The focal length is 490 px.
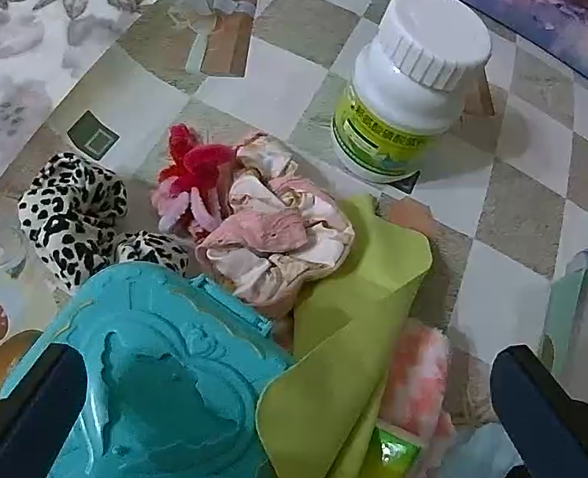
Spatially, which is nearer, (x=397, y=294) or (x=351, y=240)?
(x=397, y=294)

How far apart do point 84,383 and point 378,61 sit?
176 mm

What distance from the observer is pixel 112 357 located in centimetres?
12.8

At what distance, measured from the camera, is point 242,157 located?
23.8cm

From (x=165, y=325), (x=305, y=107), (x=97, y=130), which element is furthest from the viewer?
(x=305, y=107)

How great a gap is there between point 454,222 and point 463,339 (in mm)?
69

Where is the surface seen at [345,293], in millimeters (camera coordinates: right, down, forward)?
(24, 26, 227)

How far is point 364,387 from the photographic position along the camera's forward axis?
0.159 metres

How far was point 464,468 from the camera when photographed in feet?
0.619

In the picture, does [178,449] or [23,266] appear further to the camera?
[23,266]

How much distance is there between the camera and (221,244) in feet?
0.704

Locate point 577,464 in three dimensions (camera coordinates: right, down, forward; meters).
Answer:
(0.051, 0.041, 0.070)

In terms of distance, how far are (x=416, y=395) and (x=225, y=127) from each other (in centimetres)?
17.6

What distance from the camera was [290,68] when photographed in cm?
29.5

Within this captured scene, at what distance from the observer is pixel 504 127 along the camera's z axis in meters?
0.311

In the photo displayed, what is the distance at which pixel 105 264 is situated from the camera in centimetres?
18.1

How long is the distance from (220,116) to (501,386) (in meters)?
0.218

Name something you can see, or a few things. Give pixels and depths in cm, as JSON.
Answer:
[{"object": "pink-and-white fuzzy cloth", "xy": [421, 370], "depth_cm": 20.0}, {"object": "white green-labelled pill bottle", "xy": [406, 87], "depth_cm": 20.2}, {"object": "lime-green cloth", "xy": [351, 346], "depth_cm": 16.5}, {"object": "teal embossed plastic case", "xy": [161, 434], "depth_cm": 12.2}]
